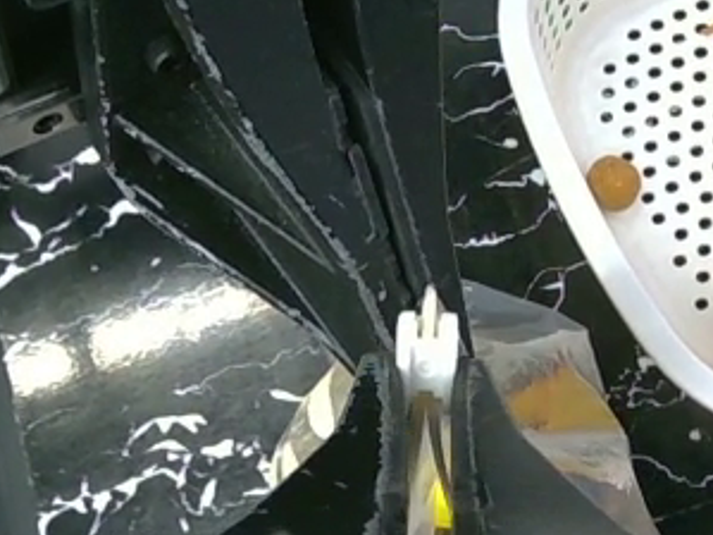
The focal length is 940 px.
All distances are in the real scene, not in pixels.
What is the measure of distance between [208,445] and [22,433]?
8.9 centimetres

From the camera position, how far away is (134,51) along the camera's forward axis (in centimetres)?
15.2

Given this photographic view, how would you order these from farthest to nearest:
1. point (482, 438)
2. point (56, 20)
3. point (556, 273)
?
point (556, 273) → point (56, 20) → point (482, 438)

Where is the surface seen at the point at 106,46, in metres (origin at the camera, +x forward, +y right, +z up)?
(0.148, -0.039, 0.034)

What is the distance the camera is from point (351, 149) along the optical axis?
5.70 inches

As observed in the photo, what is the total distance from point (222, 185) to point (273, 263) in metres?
0.022

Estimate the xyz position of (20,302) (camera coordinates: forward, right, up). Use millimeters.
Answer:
(458, -158, -16)

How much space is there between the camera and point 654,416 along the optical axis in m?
0.397

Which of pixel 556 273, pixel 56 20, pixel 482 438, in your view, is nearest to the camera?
pixel 482 438

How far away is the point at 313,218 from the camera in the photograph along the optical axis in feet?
0.482

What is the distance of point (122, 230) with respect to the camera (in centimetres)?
45.7

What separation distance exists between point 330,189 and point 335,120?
0.035 feet

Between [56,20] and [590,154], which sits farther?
[590,154]

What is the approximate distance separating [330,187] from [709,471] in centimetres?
30.6

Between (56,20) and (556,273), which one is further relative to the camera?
(556,273)

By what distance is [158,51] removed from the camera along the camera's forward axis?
153 millimetres

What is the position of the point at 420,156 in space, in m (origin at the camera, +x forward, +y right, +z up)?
(0.151, 0.011, 0.018)

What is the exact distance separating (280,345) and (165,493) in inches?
3.25

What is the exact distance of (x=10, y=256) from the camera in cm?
46.4

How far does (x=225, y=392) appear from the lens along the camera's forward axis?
0.432 metres

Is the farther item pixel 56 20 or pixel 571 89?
pixel 571 89

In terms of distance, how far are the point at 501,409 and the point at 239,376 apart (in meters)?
0.324

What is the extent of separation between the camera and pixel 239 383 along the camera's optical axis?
432 millimetres
